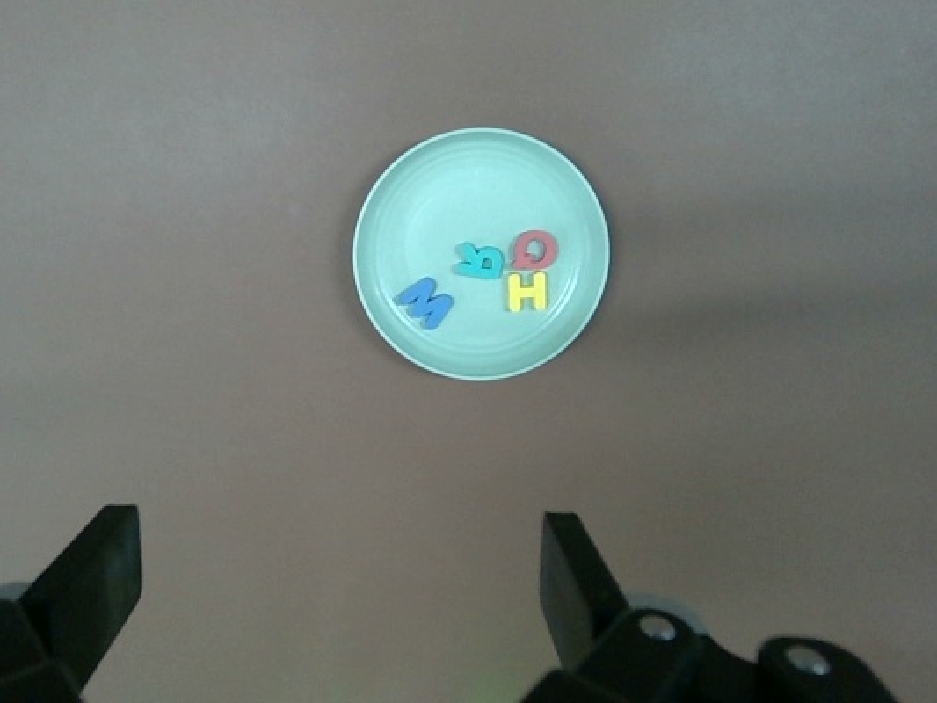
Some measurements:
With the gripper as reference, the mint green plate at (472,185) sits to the right.
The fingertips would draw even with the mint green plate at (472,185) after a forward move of 38.9 centimeters.
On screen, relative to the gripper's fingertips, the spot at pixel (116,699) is lower.
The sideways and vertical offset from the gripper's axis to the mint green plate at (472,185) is 7.8 centimeters right and 11.1 centimeters up.
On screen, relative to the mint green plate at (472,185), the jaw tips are lower.
